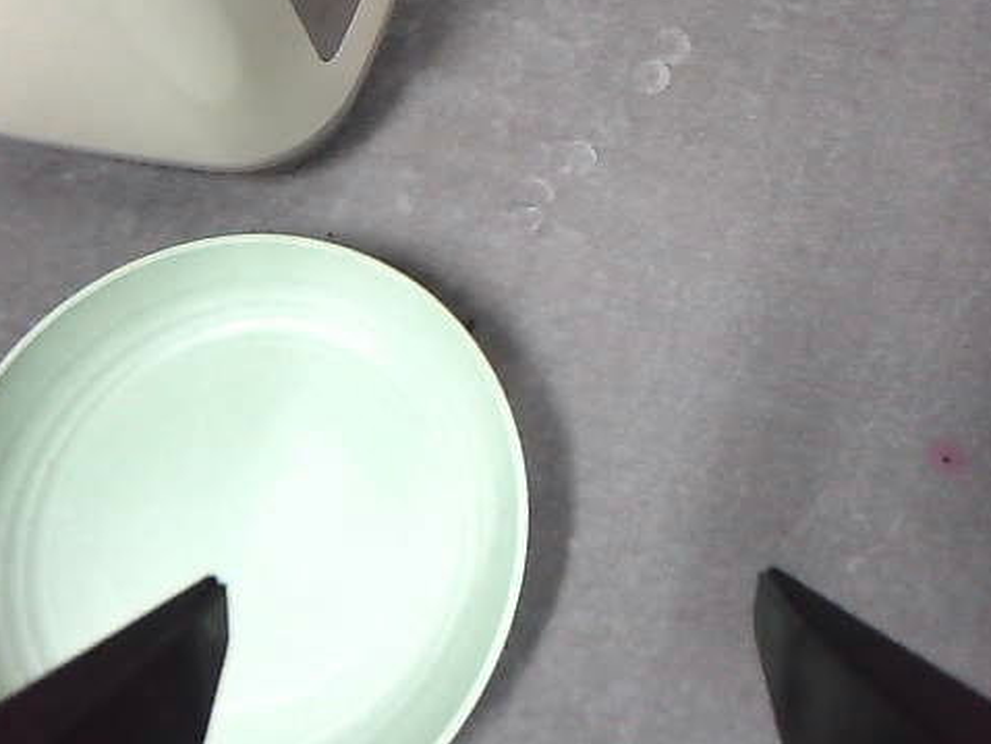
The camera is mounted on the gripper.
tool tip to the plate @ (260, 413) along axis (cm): 19.7
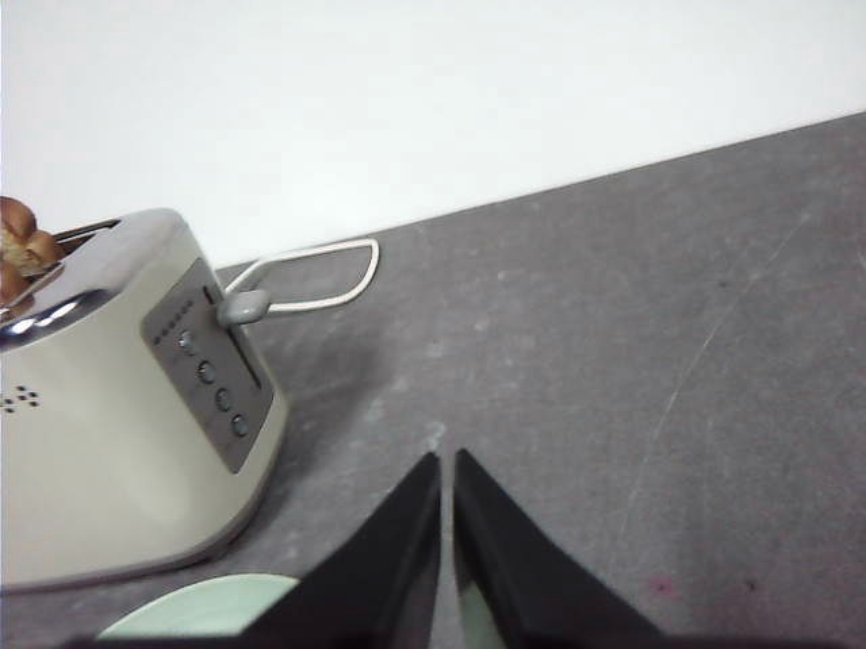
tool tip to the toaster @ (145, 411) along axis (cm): 17.3
